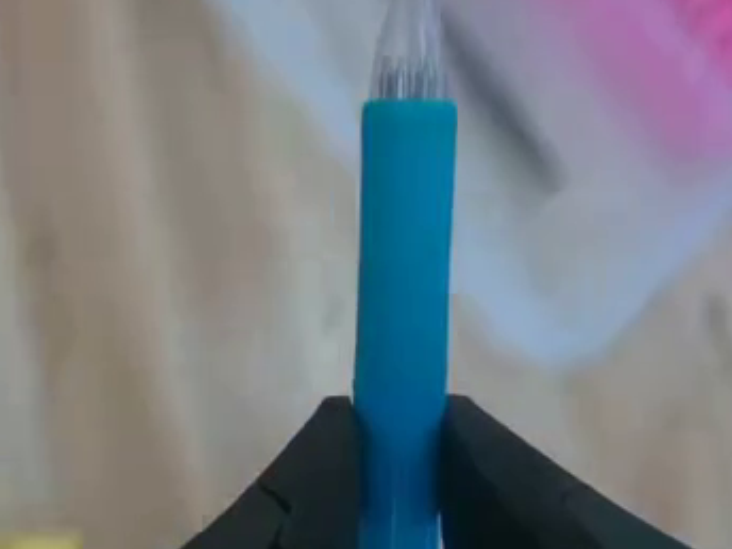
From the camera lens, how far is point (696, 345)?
0.283 meters

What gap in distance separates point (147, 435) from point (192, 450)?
0.014m

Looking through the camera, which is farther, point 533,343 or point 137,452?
point 533,343

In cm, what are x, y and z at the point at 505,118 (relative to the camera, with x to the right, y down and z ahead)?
(5.3, -6.0, 27.5)

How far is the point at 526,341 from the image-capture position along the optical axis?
0.838 feet

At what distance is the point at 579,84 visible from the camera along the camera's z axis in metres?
0.291

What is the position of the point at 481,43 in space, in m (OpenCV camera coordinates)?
(0.045, -0.091, 0.281)

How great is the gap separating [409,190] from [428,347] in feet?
0.069

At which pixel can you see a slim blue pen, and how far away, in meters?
(401, 258), 0.093 meters

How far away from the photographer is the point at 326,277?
0.236m

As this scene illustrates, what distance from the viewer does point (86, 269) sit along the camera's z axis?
209 millimetres

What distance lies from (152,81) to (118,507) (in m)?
0.138

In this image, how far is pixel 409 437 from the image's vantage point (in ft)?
0.307

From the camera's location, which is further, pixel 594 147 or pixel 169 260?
pixel 594 147

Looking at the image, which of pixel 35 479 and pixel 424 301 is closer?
pixel 424 301

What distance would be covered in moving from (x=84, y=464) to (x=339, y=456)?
0.141 metres

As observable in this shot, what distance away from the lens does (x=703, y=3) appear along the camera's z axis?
333mm

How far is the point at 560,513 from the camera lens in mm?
69
